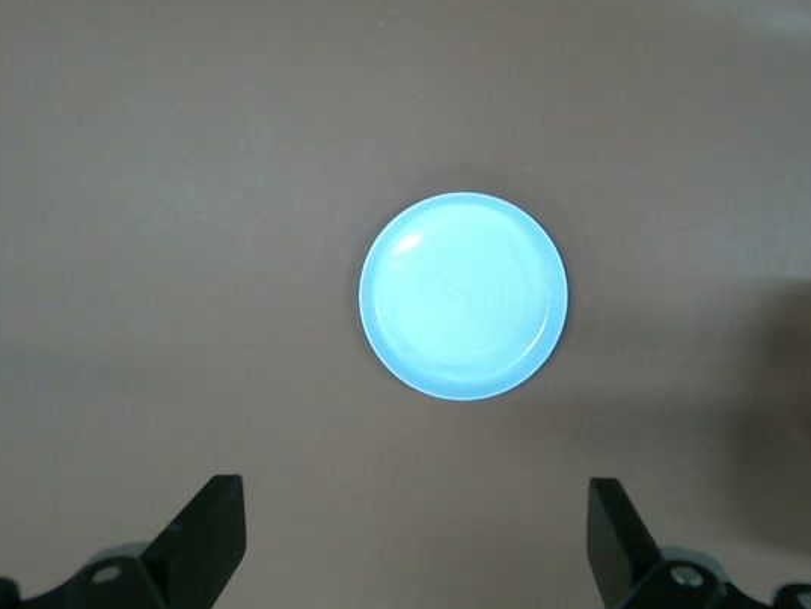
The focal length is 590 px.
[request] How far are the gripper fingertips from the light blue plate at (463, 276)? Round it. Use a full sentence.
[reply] The light blue plate at (463, 276) is located 38 centimetres from the end effector's fingertips.
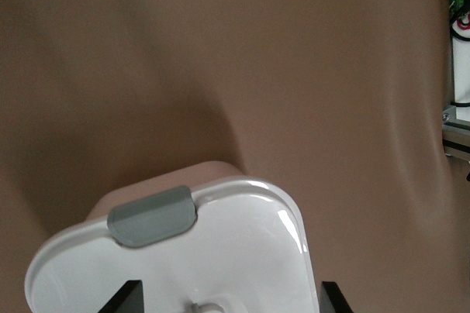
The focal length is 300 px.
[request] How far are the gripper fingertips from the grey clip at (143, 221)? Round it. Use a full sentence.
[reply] The grey clip at (143, 221) is located 10 centimetres from the end effector's fingertips.
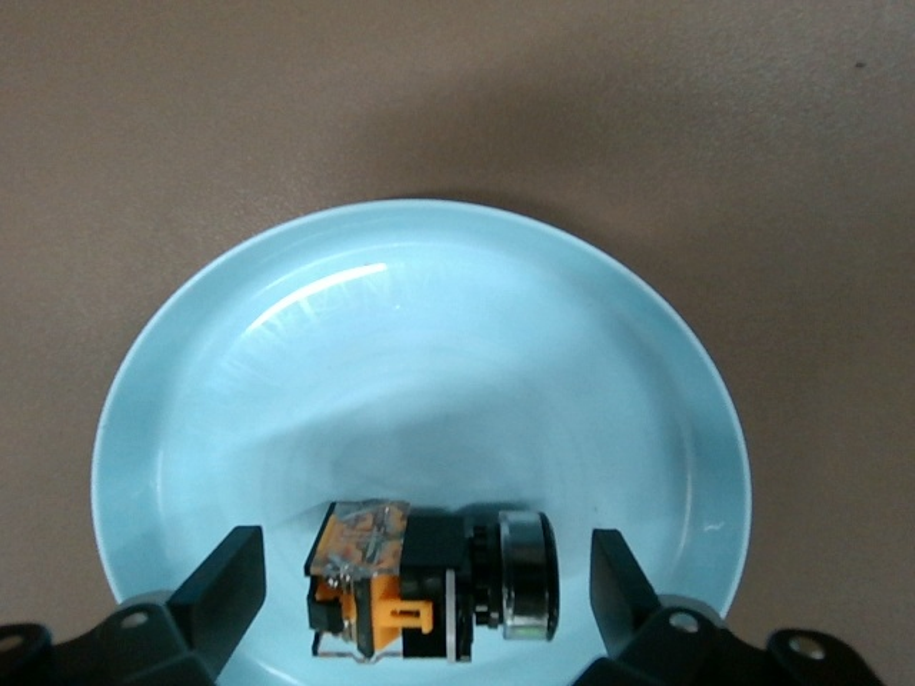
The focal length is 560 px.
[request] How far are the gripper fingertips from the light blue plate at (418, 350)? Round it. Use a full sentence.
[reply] The light blue plate at (418, 350) is located 6 centimetres from the end effector's fingertips.
